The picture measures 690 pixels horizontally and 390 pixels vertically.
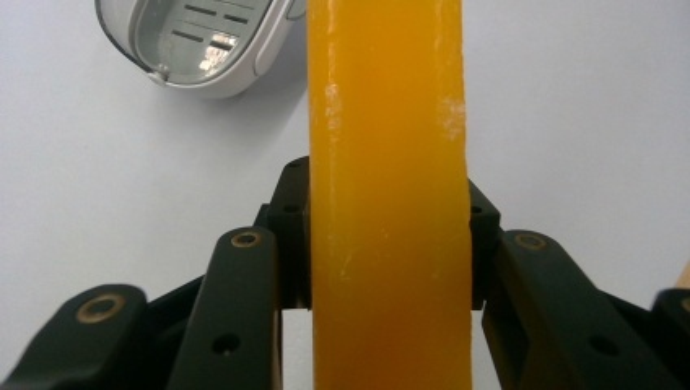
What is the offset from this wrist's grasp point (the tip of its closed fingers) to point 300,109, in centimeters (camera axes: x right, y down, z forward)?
(-3.8, -5.6, 11.0)

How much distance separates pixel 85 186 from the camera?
0.227 metres

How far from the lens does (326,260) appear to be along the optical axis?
7.4 cm

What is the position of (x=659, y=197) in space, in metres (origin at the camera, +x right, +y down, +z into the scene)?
(0.182, 0.001, 0.203)

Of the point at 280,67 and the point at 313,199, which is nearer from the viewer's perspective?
the point at 313,199

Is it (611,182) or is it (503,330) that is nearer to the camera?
(503,330)

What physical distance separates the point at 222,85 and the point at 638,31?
0.803ft

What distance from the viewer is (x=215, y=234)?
0.219 metres

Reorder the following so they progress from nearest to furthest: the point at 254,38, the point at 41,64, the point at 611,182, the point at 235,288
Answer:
the point at 235,288, the point at 254,38, the point at 611,182, the point at 41,64

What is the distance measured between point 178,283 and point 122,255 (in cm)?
4.1

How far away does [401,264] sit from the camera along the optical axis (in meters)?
0.073

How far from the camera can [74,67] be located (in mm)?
234

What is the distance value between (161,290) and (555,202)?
0.801ft

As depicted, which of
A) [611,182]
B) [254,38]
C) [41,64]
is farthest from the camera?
[41,64]

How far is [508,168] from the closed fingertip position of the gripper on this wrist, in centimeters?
13.3

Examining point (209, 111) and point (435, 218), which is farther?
point (209, 111)

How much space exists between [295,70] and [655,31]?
0.716ft

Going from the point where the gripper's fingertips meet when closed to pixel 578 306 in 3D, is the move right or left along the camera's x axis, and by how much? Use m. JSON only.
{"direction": "right", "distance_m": 0.029}

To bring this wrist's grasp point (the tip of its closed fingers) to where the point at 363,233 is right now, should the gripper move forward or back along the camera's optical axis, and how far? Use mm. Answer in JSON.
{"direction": "back", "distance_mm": 39}

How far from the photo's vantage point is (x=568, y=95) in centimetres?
21.1

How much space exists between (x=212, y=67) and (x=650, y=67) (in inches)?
9.88

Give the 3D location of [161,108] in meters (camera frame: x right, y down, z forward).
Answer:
(-0.119, -0.057, 0.228)

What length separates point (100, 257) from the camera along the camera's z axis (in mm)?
223

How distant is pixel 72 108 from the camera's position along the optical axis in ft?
0.760

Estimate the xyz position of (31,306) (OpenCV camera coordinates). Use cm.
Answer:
(-19.9, 7.1, 22.3)

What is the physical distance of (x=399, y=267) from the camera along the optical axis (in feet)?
0.240

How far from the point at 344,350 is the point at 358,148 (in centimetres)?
4.2
